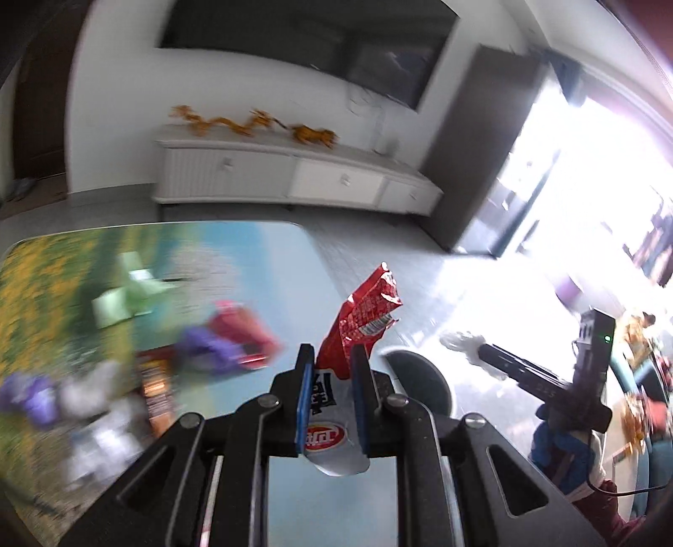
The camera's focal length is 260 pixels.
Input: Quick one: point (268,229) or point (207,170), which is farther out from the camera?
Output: Point (207,170).
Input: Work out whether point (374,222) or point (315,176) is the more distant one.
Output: Point (374,222).
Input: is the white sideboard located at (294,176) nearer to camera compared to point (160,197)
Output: Nope.
